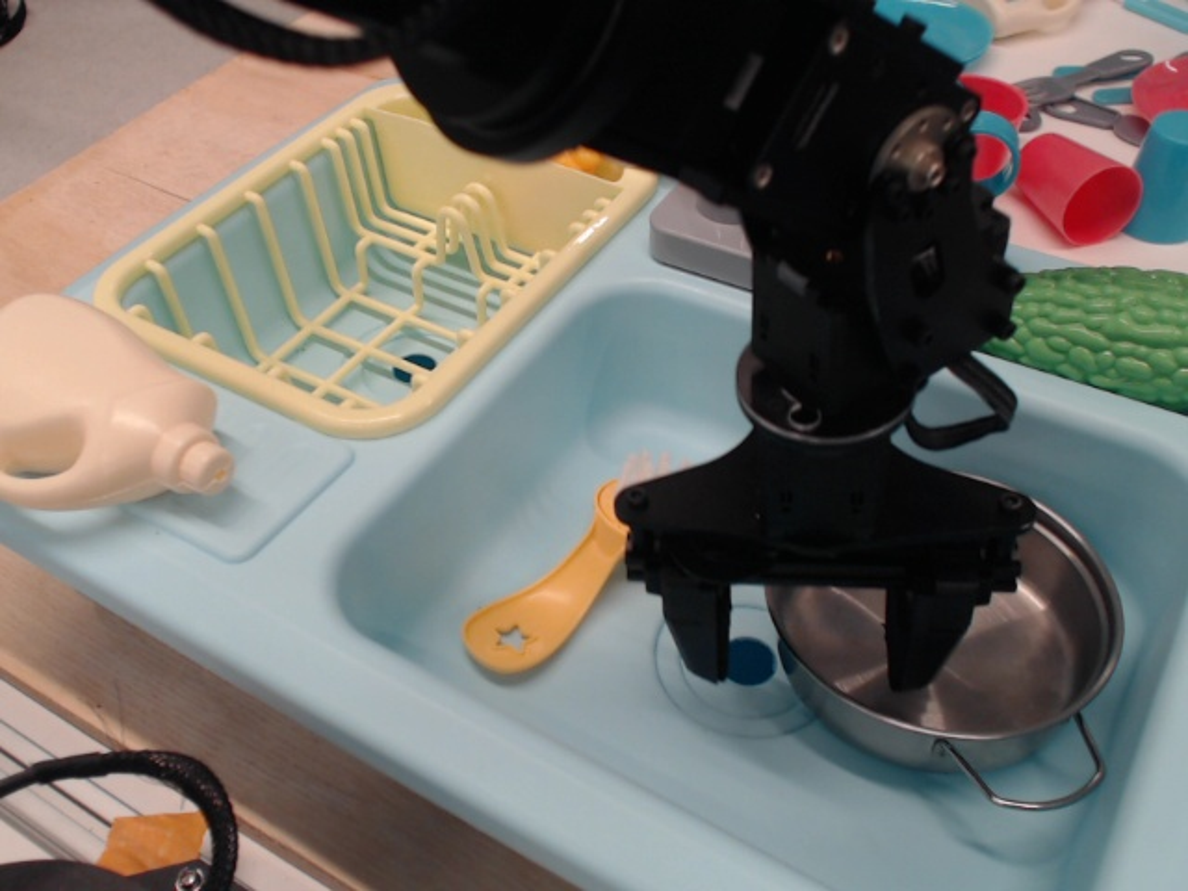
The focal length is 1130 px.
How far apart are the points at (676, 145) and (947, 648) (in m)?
0.180
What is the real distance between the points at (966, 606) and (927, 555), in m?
0.016
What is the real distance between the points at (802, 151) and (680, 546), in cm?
13.6
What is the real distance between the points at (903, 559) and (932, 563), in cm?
0.7
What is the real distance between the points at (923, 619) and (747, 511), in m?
0.054
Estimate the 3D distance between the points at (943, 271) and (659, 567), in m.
0.118
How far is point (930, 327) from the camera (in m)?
0.220
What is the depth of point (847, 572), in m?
0.292
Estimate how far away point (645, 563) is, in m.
0.299
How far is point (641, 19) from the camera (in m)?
0.135
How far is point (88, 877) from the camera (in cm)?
26.5
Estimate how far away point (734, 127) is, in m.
0.177
